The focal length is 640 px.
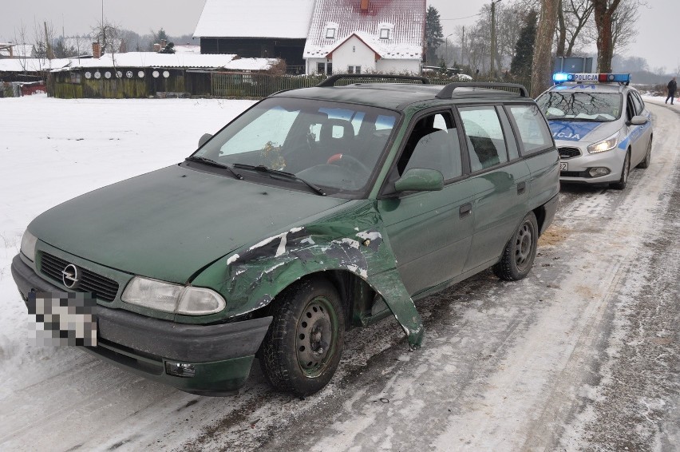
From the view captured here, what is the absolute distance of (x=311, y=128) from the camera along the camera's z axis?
464 cm

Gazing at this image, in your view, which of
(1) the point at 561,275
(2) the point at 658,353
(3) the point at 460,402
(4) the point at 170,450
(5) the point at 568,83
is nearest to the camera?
(4) the point at 170,450

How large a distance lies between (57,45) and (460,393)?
85.1m

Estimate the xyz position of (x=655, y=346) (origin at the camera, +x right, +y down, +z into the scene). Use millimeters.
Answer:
(2274, 865, 4645)

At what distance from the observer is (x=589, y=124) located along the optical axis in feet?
36.0

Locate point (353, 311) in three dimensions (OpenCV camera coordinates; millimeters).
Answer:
(81, 523, 3969)

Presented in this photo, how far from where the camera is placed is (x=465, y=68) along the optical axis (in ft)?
200

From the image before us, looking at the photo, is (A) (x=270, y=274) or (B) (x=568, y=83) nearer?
(A) (x=270, y=274)

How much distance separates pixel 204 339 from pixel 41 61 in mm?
53908

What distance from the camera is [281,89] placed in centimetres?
3322

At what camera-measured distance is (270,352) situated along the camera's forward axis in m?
3.43

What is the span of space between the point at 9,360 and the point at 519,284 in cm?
423

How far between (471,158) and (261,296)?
93.1 inches

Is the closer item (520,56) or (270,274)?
(270,274)

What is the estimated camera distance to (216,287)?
3.09 metres

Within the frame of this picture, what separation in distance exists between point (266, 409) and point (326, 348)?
1.56 ft

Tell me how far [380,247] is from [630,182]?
936 centimetres

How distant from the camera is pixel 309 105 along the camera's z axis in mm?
4879

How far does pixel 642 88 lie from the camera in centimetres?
7475

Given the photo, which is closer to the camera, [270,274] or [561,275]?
[270,274]

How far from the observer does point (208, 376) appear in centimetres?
316

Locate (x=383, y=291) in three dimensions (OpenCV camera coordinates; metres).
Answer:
(0.26, 0.39, 3.85)

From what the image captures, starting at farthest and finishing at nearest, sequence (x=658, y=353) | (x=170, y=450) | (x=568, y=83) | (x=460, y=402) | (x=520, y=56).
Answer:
(x=520, y=56) → (x=568, y=83) → (x=658, y=353) → (x=460, y=402) → (x=170, y=450)
